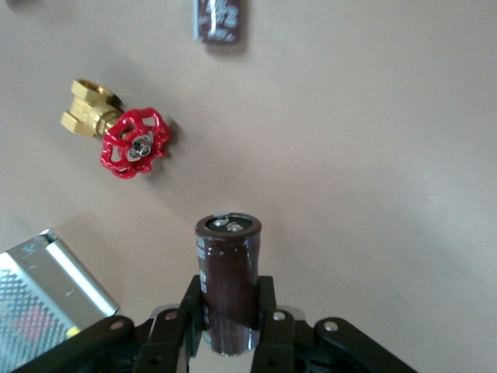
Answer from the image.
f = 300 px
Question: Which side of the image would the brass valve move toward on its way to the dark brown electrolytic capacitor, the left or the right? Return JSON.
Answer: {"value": "right"}

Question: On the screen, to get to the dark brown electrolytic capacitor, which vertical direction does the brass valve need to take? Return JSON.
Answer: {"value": "down"}

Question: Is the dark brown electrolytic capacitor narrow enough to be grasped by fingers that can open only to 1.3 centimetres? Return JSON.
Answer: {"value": false}

